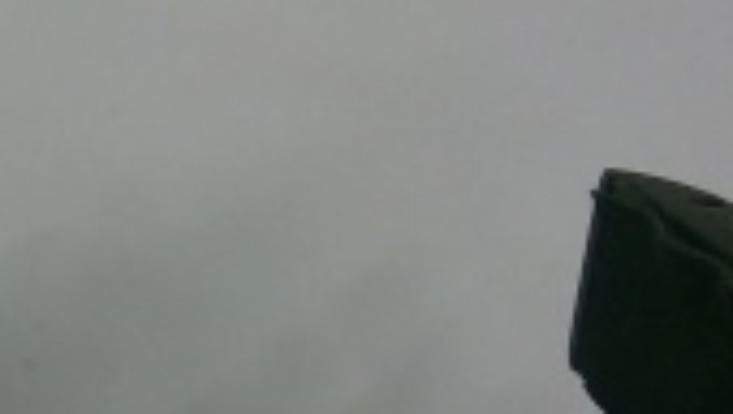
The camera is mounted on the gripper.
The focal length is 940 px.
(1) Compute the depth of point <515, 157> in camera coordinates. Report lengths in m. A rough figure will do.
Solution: 0.22 m
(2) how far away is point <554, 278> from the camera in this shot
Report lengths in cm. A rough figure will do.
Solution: 21 cm
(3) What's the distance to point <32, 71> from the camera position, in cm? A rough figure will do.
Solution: 21 cm
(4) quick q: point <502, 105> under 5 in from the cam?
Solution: No
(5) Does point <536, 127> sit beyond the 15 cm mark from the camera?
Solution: Yes
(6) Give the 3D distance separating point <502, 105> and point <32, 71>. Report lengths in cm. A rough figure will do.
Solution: 11 cm
